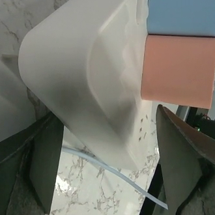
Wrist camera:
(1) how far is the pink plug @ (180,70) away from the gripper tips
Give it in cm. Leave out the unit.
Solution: 4.9
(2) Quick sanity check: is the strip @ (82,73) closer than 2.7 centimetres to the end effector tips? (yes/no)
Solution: No.
